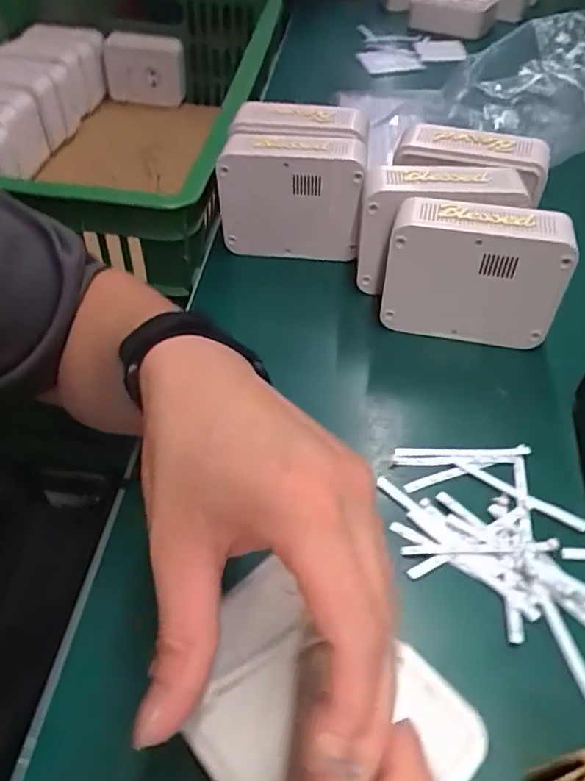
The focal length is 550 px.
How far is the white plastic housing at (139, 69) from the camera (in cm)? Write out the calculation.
Edges: (104, 69), (185, 69)
True span ≈ 13.8 cm
Apparent span = 185 - 104 = 81 px
Depth = focal length × true span / apparent span = 550 × 13.8 / 81 = 93.7 cm
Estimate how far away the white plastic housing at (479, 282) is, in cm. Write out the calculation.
Edges: (387, 256), (570, 281)
True span ≈ 14.1 cm
Apparent span = √((570 - 387)² + (281 - 256)²) = 185 px
Depth = focal length × true span / apparent span = 550 × 14.1 / 185 = 41.9 cm
